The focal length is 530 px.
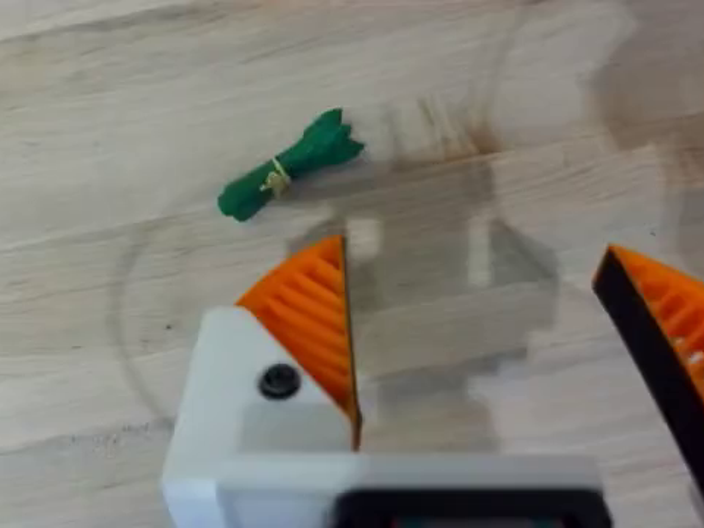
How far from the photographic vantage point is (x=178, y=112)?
29.0 centimetres

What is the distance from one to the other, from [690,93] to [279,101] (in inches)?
8.80

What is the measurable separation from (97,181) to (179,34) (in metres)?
0.091

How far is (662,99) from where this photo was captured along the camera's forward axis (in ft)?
0.962

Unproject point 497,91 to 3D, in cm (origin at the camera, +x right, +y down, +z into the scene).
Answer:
(7.9, -9.4, 29.2)

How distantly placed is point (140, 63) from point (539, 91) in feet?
0.713

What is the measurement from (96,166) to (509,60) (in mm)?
232

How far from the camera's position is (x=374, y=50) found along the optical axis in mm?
292

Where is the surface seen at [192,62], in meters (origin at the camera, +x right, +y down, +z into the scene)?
(-0.086, -0.110, 0.290)

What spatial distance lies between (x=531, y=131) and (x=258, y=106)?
0.489 feet

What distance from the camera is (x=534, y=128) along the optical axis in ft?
0.960

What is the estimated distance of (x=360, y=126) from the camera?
291 mm

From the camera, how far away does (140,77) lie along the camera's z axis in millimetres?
290

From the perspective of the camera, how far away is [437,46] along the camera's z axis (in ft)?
0.957

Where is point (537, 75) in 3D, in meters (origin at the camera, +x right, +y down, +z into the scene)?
(0.101, -0.102, 0.292)

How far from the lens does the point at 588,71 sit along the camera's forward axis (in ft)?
0.960

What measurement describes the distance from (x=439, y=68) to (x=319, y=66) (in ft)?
0.214

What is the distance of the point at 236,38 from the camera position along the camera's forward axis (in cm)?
29.1
